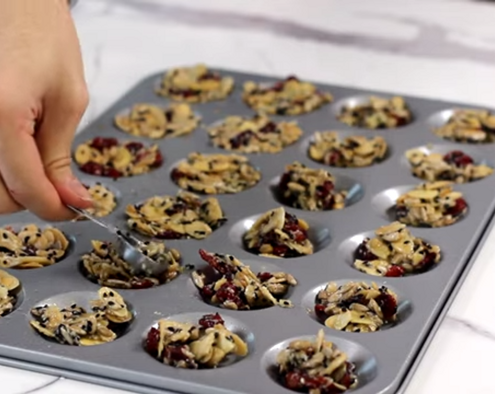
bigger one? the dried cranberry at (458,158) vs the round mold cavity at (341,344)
The round mold cavity
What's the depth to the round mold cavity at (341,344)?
0.812 metres
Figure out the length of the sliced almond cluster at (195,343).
0.043 metres
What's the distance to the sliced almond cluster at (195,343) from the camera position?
0.809 metres
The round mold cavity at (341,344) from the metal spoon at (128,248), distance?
0.123 metres
